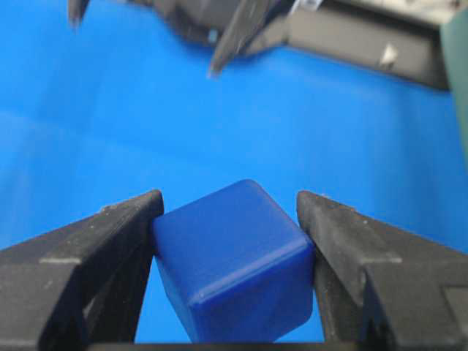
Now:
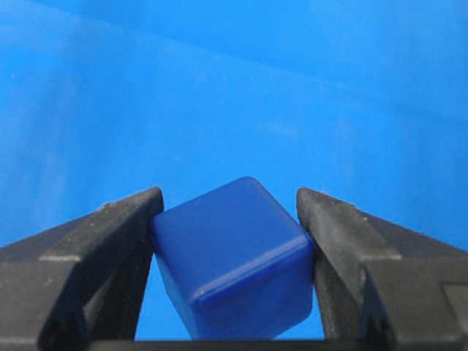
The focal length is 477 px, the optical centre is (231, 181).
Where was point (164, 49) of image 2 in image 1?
[97, 145]
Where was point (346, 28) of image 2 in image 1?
[257, 128]
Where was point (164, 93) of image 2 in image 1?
[96, 185]
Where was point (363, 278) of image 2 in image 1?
on the gripper
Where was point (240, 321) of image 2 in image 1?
moved
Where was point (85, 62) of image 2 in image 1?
[25, 156]
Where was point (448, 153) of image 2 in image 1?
hidden
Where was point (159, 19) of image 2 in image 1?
[94, 118]
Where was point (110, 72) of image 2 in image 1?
[48, 166]
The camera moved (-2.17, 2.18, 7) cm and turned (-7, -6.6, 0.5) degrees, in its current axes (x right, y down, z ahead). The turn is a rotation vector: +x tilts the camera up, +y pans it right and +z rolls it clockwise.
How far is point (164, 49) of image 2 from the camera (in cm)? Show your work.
In image 1: (97, 145)
Lens distortion: small
Without the rotation = (97, 145) rotated by (7, 6.6, -0.5) degrees = (152, 88)
Shift in y = 88 - 49 = 39 px
Pixels from centre = 88 - 181 = -93 px
Depth = (focal length * move down - pixels from centre * move ahead) / shift = (477 * 2.18 - (-93) * 7) / 39 = (1039.86 - (-651)) / 39 = 1690.86 / 39 = 43.4 cm
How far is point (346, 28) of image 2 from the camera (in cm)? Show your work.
In image 1: (257, 128)
Lens distortion: small
Without the rotation = (257, 128) rotated by (7, 6.6, -0.5) degrees = (313, 66)
Shift in y = 66 - 28 = 38 px
Pixels from centre = 66 - 181 = -115 px
Depth = (focal length * move down - pixels from centre * move ahead) / shift = (477 * 2.18 - (-115) * 7) / 38 = (1039.86 - (-805)) / 38 = 1844.86 / 38 = 48.5 cm
